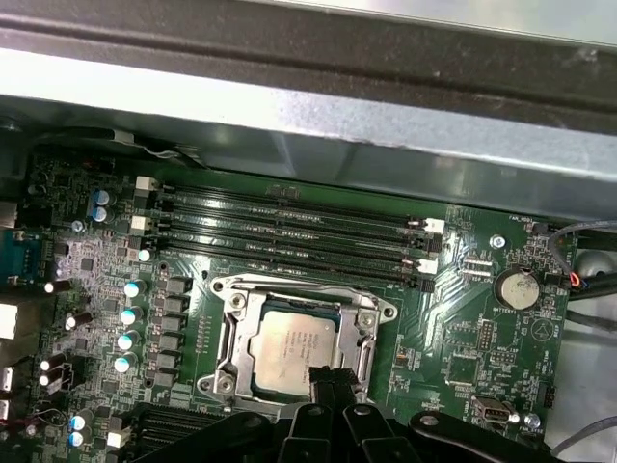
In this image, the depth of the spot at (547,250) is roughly 0.206 metres.
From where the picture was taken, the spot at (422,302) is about 0.208 metres away.
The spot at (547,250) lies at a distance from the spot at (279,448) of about 0.180 metres.
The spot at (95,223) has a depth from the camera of 0.211 metres.
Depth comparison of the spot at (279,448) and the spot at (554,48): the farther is the spot at (279,448).
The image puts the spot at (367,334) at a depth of 0.204 metres.
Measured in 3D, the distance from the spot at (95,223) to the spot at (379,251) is 0.157 metres.
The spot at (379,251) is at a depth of 0.205 metres.
